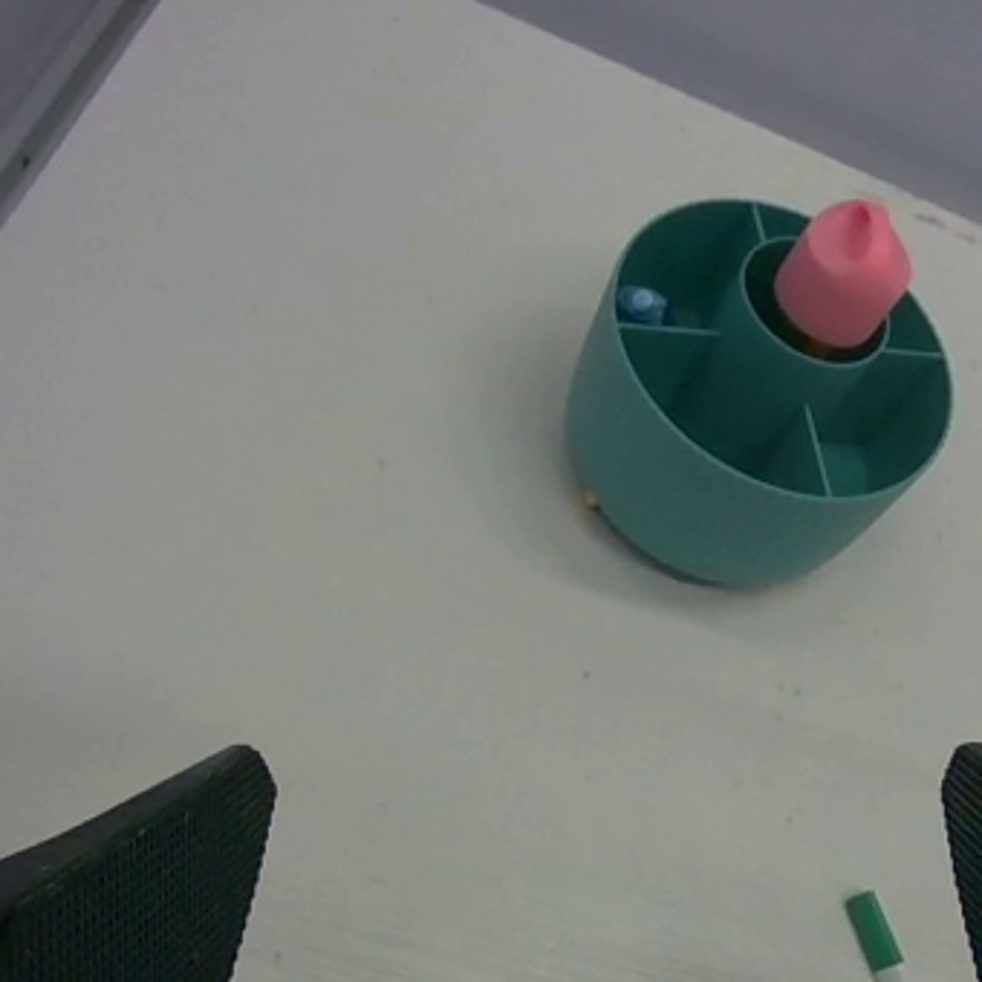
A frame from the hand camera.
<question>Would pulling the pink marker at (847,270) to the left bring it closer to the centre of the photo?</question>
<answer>yes</answer>
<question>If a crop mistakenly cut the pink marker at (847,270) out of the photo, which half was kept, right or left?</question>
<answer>left</answer>
